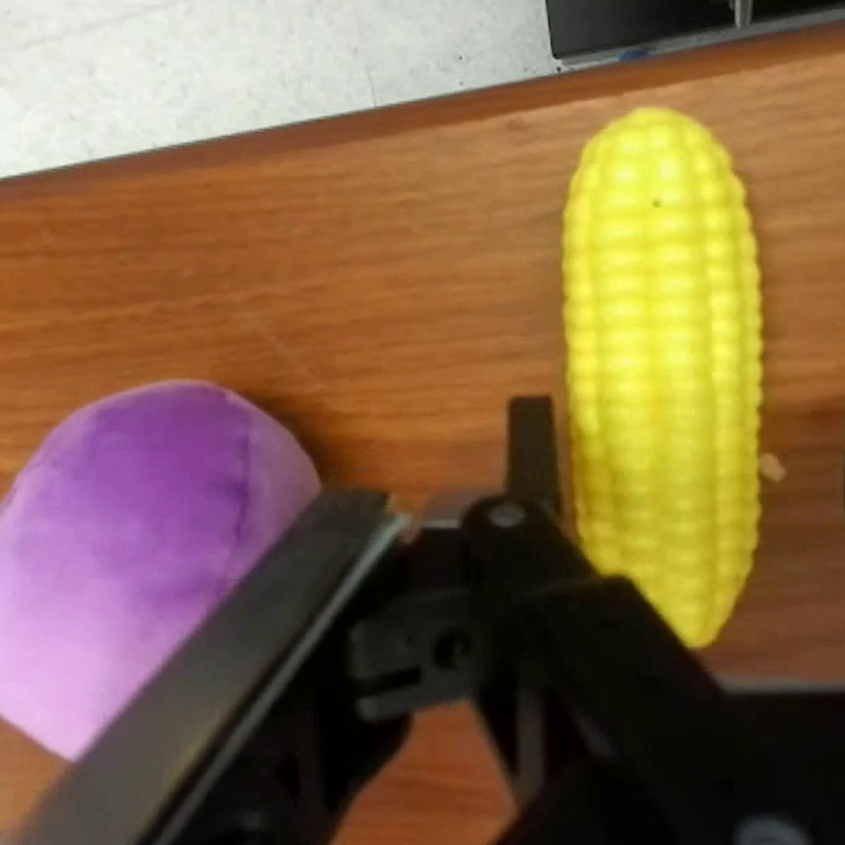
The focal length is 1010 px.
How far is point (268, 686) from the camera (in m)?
0.093
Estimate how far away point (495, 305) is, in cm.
20.8
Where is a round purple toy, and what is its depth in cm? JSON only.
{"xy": [166, 482], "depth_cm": 17.1}
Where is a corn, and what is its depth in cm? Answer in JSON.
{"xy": [661, 279], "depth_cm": 17.5}
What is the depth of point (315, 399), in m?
0.221
